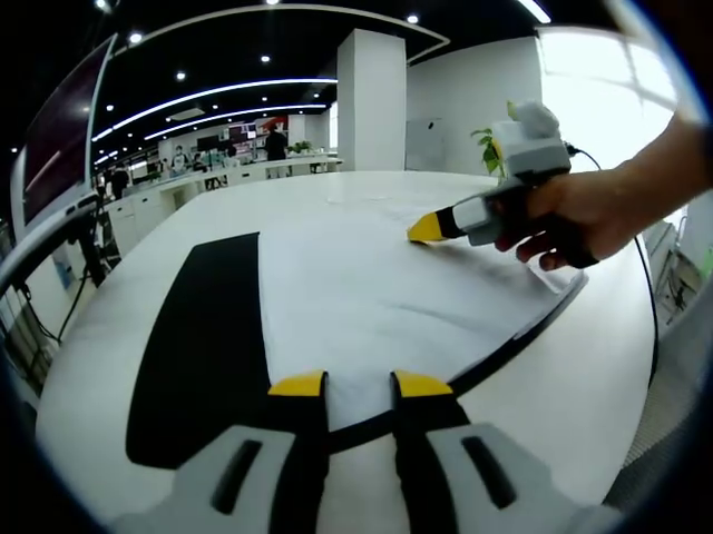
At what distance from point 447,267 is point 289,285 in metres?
0.149

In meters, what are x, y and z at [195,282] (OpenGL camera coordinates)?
(-0.177, -0.017, -0.210)

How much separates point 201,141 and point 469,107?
17.734 ft

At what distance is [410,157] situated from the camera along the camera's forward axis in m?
3.406

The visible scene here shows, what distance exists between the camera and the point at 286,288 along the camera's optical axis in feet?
0.652

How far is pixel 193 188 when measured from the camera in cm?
258.9

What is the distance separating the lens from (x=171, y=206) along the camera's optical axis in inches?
74.58

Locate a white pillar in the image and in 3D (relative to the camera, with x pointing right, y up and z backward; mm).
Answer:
[370, 106], at (137, 1928, -2341)

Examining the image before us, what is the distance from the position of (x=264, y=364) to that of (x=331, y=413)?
0.054 m

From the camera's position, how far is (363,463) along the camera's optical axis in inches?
3.09

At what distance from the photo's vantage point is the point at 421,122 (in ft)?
9.683

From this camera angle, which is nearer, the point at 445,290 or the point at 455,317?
the point at 455,317

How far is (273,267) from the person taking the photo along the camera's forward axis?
23.4 centimetres

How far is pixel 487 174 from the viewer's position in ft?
7.737

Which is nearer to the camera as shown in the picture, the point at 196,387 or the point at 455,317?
the point at 196,387

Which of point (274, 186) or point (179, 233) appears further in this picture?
point (274, 186)

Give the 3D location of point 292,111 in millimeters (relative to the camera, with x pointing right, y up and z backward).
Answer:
(-1894, 4414, -5432)

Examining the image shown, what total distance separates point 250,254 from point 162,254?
18.3 cm
